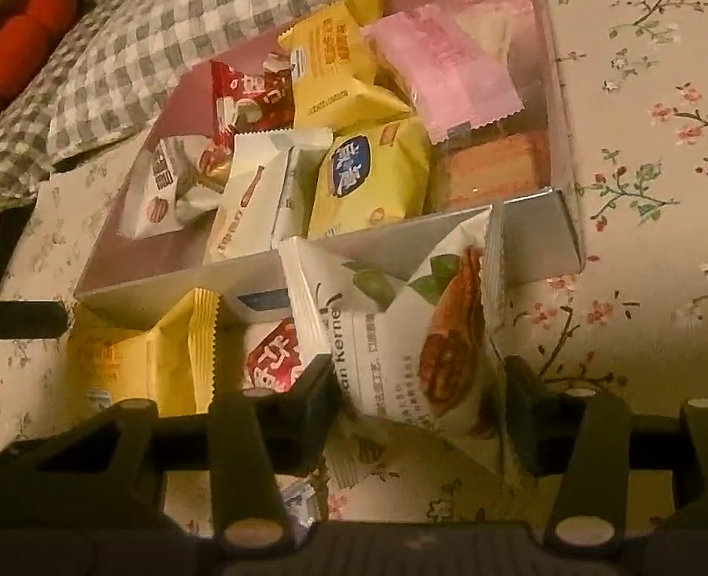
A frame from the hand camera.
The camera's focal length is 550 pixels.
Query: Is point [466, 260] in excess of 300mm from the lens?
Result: nope
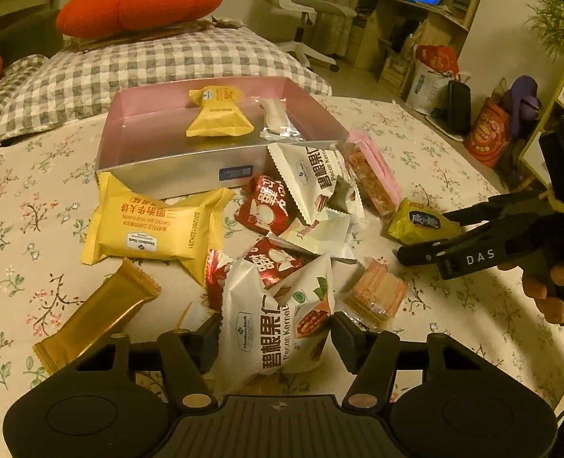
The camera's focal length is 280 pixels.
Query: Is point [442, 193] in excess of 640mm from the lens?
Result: nope
